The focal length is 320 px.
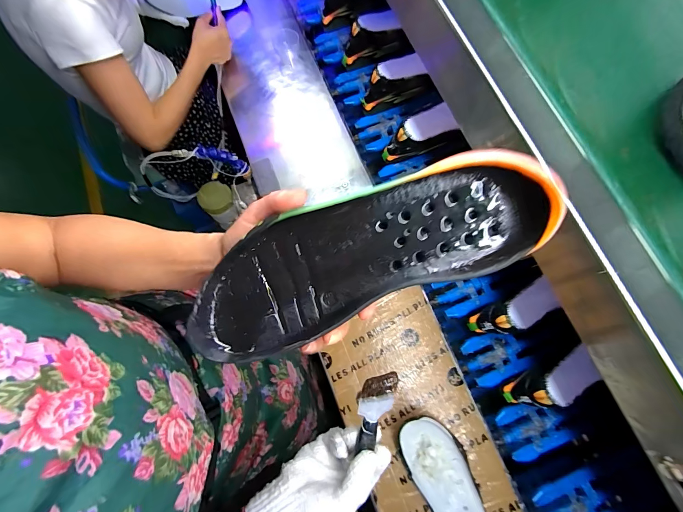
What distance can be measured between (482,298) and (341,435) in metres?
0.426

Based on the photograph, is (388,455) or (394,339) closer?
(388,455)

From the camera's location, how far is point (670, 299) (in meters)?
0.238

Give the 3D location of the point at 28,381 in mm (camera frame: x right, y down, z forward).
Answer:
(-169, 67, 170)

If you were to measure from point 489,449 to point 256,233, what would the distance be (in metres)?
0.567

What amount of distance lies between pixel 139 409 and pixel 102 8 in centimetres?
67.5

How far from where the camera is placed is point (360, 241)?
0.232 m

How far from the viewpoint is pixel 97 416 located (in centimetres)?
19.3

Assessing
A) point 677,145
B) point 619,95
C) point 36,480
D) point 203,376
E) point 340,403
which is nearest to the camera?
point 36,480

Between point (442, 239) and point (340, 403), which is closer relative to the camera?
point (442, 239)

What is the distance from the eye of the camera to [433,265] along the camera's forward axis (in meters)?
0.221

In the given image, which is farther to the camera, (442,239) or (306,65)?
(306,65)

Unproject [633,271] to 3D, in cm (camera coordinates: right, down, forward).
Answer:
(22.5, 1.2, 24.4)

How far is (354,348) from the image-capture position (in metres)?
0.607

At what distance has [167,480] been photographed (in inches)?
8.88

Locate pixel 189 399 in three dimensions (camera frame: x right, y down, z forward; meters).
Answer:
(-0.136, 0.128, 0.282)

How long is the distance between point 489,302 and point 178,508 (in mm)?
593

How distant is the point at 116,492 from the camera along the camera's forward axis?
0.628 feet

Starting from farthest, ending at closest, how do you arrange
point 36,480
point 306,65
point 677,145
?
point 306,65 > point 677,145 > point 36,480

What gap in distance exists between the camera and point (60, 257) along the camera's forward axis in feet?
0.996

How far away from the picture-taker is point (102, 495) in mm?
185

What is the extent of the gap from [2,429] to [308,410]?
50.4cm

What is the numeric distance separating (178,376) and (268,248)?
151 millimetres
